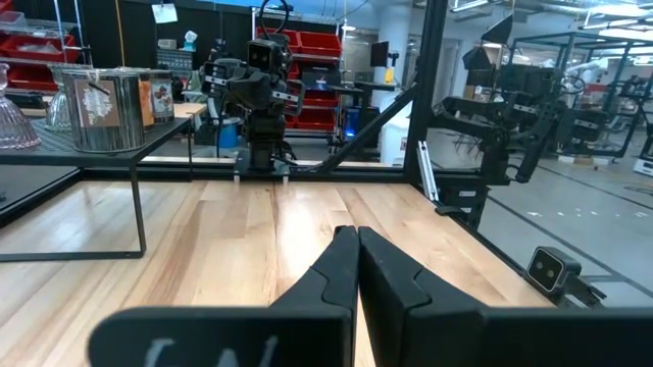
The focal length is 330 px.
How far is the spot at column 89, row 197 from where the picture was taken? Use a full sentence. From where the picture was taken, the spot at column 89, row 197 is about 0.598 meters away.
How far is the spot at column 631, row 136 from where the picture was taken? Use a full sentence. From where the picture was taken, the spot at column 631, row 136 is about 3.990 meters away.
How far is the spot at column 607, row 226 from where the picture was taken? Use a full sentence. From where the picture was taken, the spot at column 607, row 226 is about 2.767 meters away.
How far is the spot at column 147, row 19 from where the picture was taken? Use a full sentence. From where the picture was taken, the spot at column 147, row 19 is about 4.686 meters away.
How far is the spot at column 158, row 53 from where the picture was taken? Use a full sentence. From where the picture was taken, the spot at column 158, row 53 is about 4.856 meters away.
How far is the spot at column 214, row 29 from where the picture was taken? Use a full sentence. From where the picture was taken, the spot at column 214, row 29 is about 5.059 meters away.
